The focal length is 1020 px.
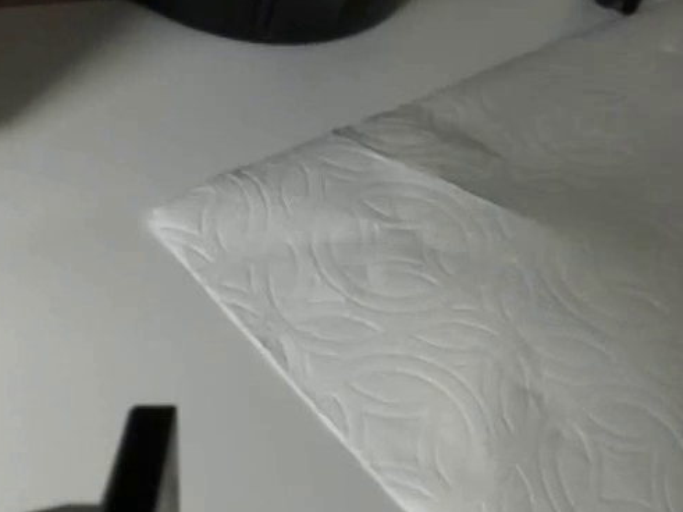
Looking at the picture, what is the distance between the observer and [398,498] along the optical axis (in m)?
0.292

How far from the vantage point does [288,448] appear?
0.294 meters

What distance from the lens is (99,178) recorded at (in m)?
0.340

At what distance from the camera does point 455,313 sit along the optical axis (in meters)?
0.332

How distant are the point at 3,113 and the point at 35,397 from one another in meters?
0.115

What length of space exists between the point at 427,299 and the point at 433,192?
0.164 feet

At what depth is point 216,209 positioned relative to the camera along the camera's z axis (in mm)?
341

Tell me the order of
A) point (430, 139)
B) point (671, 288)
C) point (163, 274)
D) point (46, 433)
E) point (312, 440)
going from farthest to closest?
point (430, 139) > point (671, 288) > point (163, 274) > point (312, 440) > point (46, 433)

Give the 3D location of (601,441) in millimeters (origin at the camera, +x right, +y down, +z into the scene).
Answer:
(79, 57, 318)

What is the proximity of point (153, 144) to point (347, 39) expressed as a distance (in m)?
0.108

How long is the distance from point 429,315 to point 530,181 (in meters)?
0.078

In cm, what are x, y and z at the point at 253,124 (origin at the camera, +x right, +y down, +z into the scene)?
(-3.3, -4.8, 37.8)

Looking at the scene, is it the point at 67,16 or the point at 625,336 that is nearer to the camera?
the point at 625,336

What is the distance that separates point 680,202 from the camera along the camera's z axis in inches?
14.96

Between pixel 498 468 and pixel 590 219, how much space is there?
10.7 centimetres

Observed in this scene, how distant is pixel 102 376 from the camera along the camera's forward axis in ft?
0.957

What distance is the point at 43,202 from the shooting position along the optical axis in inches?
12.87

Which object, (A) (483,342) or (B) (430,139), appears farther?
(B) (430,139)

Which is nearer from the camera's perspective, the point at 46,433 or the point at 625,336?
the point at 46,433

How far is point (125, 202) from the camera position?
0.337 metres

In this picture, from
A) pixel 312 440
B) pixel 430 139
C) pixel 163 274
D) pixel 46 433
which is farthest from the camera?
pixel 430 139

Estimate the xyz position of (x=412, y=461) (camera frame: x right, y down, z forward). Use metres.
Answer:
(0.021, 0.060, 0.299)

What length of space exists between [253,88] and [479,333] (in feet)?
0.436
